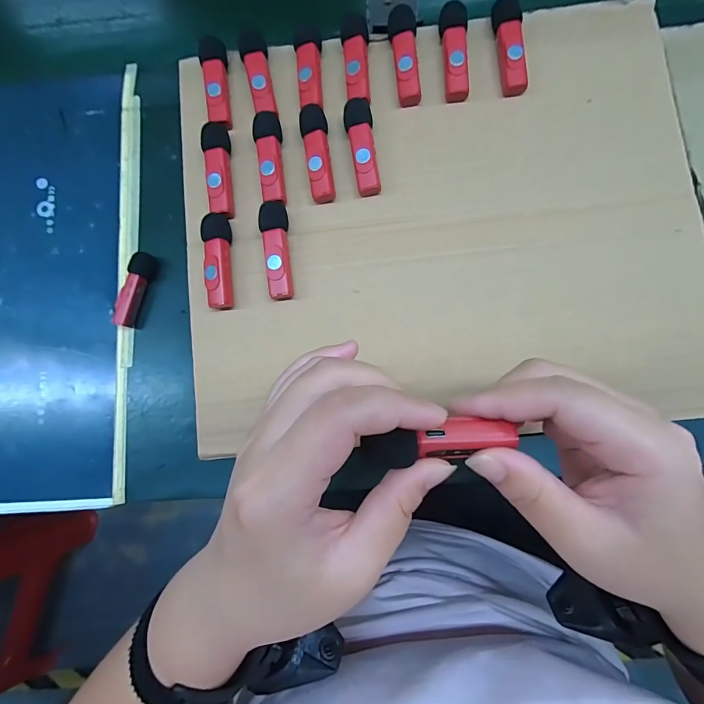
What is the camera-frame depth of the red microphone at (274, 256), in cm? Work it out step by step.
Opposite edges: (271, 200), (282, 300)
Real span across the view ≈ 6.8 cm
Span in the image = √((282 - 271)² + (300 - 200)²) = 101 px
Focal length ≈ 390 px
Distance = focal length · real span / span in the image = 390 · 6.8 / 101 = 26.3 cm
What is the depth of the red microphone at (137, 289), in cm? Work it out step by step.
Opposite edges: (147, 253), (123, 327)
Real span across the view ≈ 6.7 cm
Span in the image = √((147 - 123)² + (327 - 253)²) = 78 px
Distance = focal length · real span / span in the image = 390 · 6.7 / 78 = 33.5 cm
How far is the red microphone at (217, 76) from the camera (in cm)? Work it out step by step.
Opposite edges: (210, 35), (220, 122)
Real span across the view ≈ 6.2 cm
Span in the image = √((220 - 210)² + (122 - 35)²) = 88 px
Distance = focal length · real span / span in the image = 390 · 6.2 / 88 = 27.5 cm
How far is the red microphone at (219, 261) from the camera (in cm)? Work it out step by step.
Opposite edges: (216, 213), (218, 309)
Real span across the view ≈ 6.6 cm
Span in the image = √((218 - 216)² + (309 - 213)²) = 96 px
Distance = focal length · real span / span in the image = 390 · 6.6 / 96 = 26.8 cm
